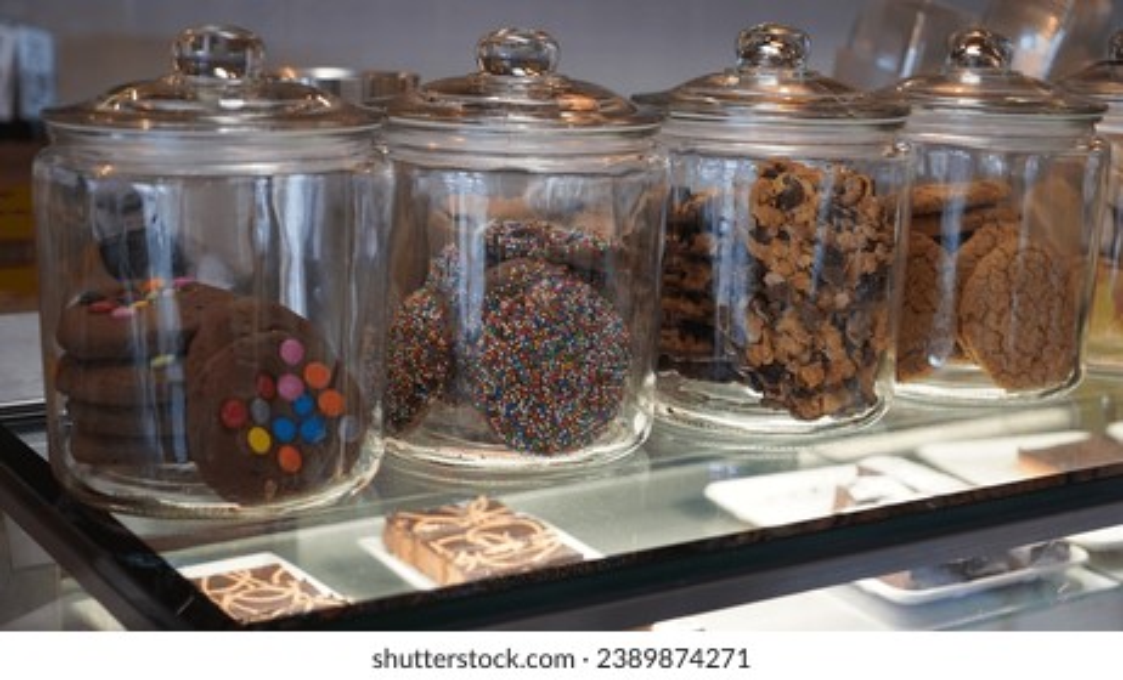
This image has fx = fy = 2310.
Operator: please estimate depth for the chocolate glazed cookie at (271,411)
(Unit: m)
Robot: That's 1.21 m.
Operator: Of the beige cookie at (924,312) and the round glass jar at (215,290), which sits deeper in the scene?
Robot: The beige cookie, I'd say.
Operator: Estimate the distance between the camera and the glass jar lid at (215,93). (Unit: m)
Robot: It's about 1.21 m away.
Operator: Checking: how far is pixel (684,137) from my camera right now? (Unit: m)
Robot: Close to 1.44 m.
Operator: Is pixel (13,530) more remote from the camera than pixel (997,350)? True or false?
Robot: False
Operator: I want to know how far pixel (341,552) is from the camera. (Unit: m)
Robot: Around 1.18 m.
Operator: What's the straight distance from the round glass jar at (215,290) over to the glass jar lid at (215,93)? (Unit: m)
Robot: roughly 0.10 m
